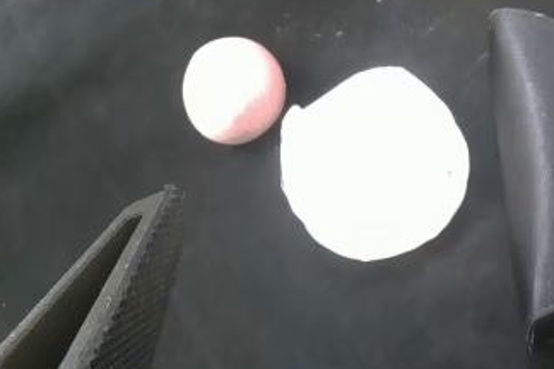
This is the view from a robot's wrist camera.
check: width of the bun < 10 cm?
yes

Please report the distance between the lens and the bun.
~34.5 cm

